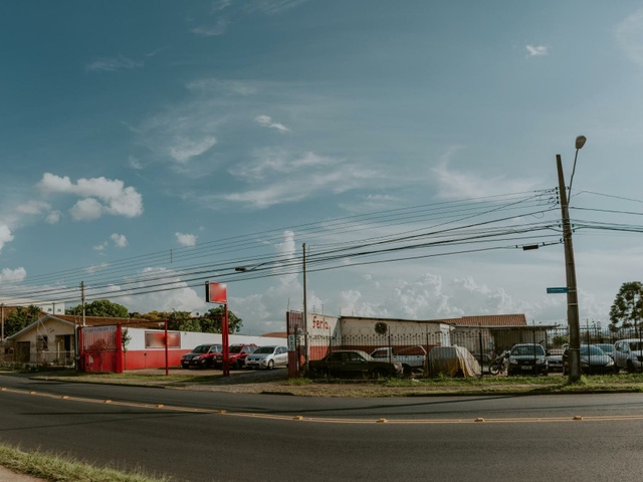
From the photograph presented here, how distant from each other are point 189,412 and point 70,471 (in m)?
7.71

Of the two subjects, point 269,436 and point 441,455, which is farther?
point 269,436

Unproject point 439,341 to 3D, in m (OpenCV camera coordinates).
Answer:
(7.91, 6.79, 38.46)

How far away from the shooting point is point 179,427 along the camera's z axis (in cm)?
1259

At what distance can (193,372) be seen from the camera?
1383 inches

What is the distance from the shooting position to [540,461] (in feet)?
27.6

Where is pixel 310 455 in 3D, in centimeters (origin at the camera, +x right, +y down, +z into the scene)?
(-18, 351, 931)

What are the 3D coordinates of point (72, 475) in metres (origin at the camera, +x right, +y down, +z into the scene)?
(-3.32, 3.13, 7.49)

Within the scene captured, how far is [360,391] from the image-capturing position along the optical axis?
2070cm

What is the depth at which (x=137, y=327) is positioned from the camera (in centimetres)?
4624

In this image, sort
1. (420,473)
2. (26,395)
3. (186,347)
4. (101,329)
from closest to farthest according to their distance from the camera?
1. (420,473)
2. (26,395)
3. (101,329)
4. (186,347)

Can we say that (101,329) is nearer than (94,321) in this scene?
Yes

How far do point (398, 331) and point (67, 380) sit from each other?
69.8 feet

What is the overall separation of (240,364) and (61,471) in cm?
3160

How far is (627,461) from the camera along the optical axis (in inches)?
324

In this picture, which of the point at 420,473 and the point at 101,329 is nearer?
the point at 420,473

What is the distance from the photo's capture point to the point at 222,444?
10.5 meters

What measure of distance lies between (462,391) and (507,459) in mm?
11166

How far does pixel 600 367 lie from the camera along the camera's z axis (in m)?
24.2

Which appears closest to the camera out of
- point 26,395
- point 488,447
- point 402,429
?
point 488,447

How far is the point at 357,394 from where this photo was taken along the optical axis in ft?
65.0

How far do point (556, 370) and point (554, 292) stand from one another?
29.3 ft

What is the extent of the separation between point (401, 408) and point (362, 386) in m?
7.32
